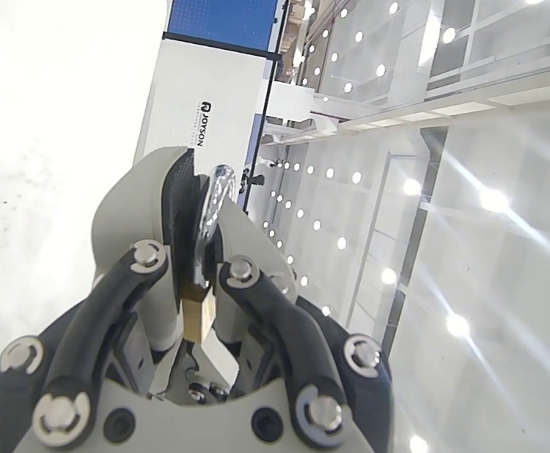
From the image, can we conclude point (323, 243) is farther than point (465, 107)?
Yes

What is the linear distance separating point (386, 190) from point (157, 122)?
5.822 metres

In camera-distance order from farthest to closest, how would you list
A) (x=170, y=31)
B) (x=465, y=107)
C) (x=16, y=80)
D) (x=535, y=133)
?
(x=465, y=107) → (x=535, y=133) → (x=170, y=31) → (x=16, y=80)

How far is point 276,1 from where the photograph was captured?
9.420ft

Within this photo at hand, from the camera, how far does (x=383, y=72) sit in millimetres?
7281

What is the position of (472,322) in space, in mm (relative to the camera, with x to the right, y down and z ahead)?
(3137, 1529, 6424)

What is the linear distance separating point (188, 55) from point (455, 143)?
586.6cm

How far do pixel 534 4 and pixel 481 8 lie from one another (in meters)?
0.812

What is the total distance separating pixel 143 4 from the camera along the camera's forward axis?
41.3cm

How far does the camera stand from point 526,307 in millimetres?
5996

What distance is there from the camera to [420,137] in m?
7.383

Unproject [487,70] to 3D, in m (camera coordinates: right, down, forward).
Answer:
(3.842, -2.817, 6.716)

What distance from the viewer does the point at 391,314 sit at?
7502 mm

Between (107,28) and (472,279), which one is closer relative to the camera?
(107,28)

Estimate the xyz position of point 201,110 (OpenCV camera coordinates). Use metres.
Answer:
(-0.642, -1.034, 3.001)

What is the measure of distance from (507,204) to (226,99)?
213.83 inches

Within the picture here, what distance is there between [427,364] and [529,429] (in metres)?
1.563

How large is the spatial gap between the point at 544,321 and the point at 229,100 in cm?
566.1

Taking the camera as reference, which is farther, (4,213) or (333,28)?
(333,28)

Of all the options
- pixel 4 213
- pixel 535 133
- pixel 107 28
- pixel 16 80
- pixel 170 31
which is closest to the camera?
pixel 16 80

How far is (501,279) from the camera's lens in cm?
626.9

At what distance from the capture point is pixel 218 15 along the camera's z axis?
2837 millimetres

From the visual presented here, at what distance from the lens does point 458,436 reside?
6229mm
